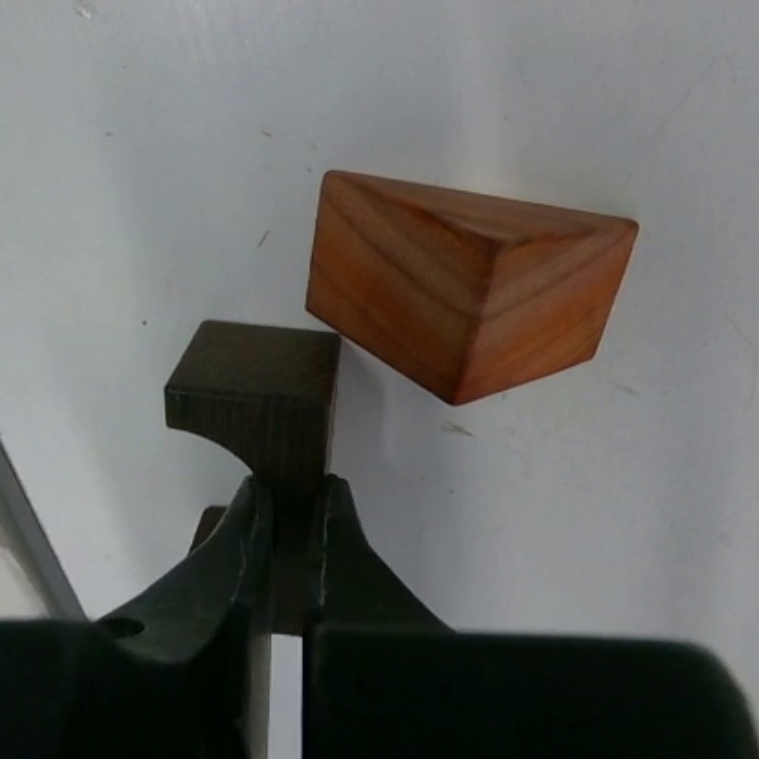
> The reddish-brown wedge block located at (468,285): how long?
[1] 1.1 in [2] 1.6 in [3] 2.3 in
[3] 2.3 in
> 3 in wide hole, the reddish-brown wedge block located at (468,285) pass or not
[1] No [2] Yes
[2] Yes
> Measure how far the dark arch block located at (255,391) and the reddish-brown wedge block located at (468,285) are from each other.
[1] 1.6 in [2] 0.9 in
[1] 1.6 in
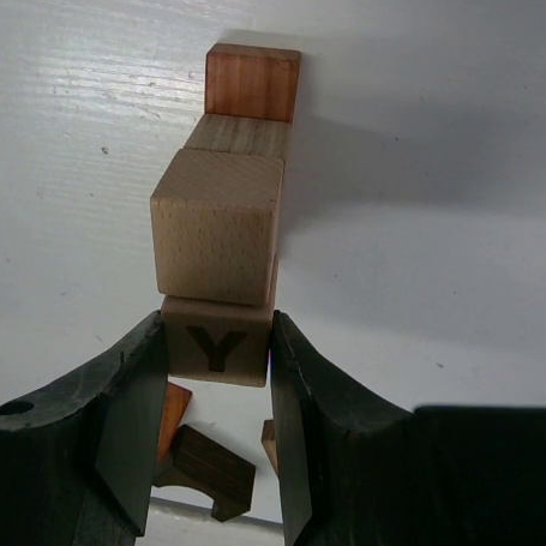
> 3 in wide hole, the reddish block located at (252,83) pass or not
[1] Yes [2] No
[1] Yes
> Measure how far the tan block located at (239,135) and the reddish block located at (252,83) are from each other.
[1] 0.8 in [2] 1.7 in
[1] 0.8 in
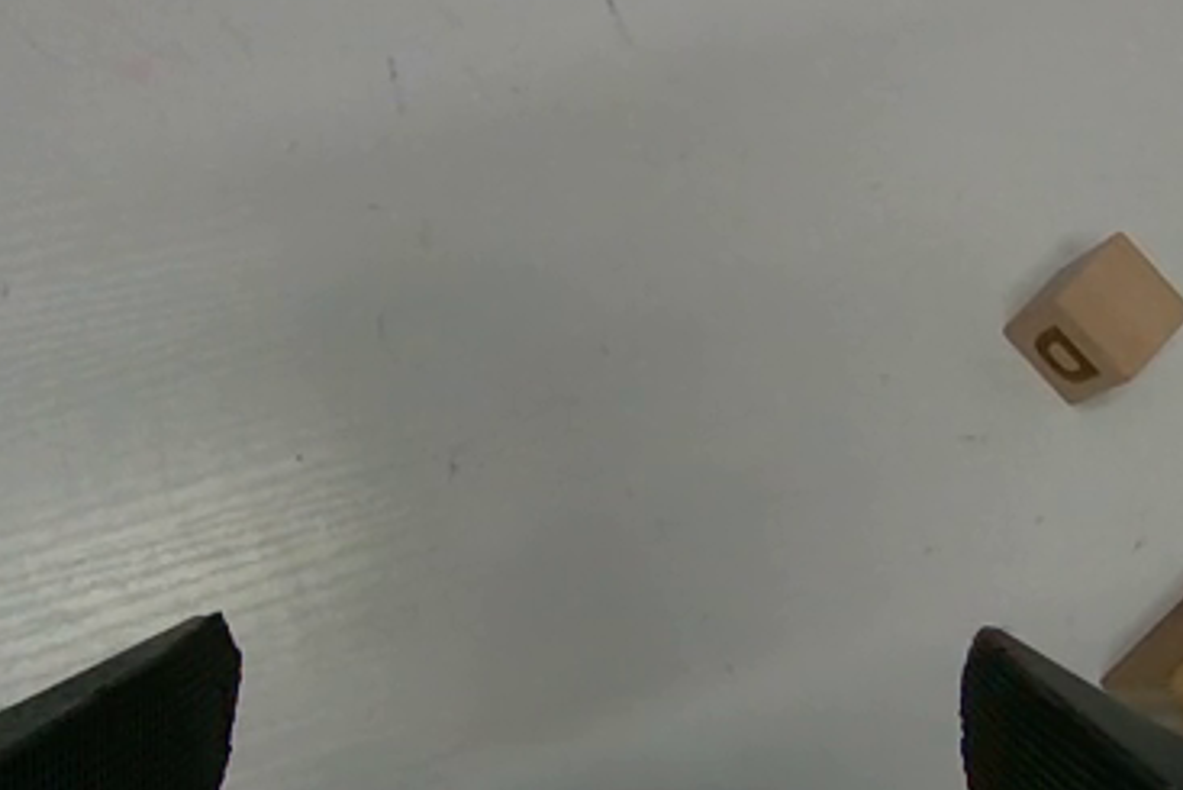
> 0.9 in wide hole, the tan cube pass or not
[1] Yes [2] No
[2] No
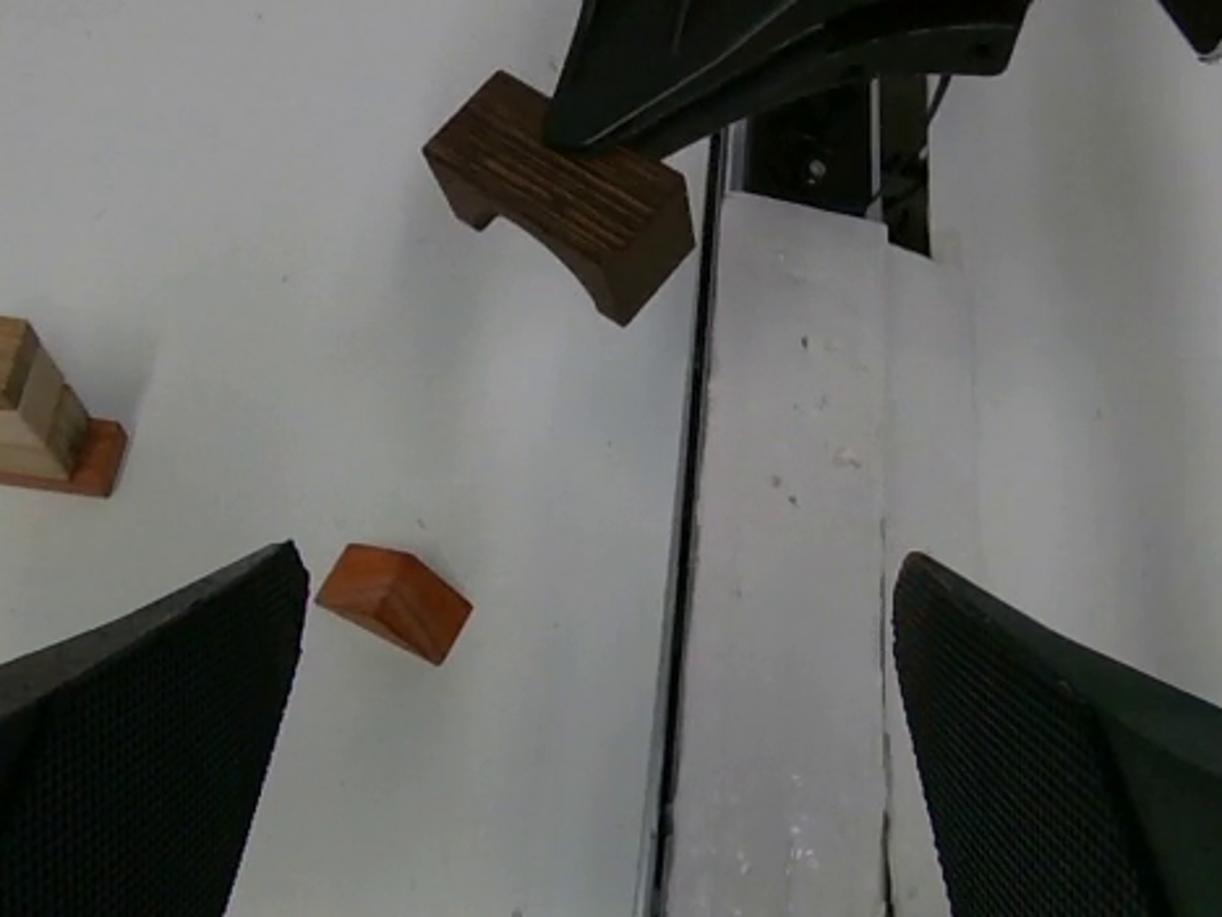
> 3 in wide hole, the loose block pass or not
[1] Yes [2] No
[1] Yes
